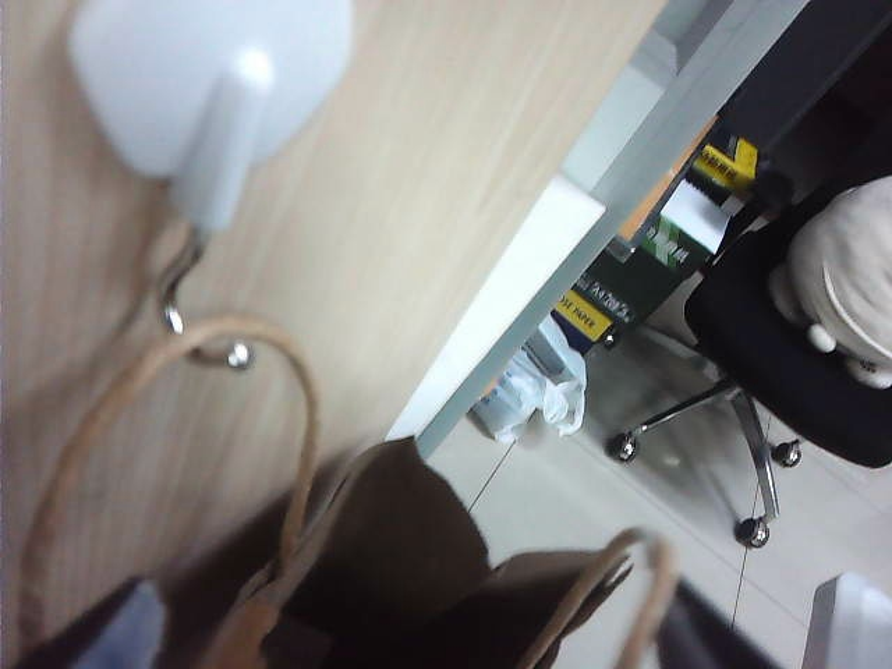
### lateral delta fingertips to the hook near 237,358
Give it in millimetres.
20 mm to the left to line up with the hook near 237,358.

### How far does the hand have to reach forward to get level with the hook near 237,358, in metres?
Roughly 0.008 m ahead of the tips.

